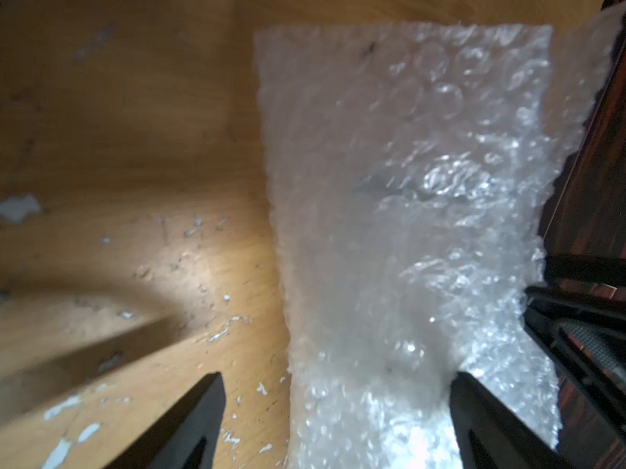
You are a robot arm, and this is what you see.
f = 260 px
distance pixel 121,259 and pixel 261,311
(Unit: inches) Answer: About 2.5 inches, straight-line.
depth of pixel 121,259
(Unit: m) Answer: Its depth is about 0.086 meters.
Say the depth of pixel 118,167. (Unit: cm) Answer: 7.8 centimeters, roughly.
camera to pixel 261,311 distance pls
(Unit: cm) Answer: Maybe 13.2 centimeters.
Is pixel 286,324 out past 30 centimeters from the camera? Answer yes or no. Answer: No.
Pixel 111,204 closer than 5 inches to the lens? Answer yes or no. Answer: Yes.
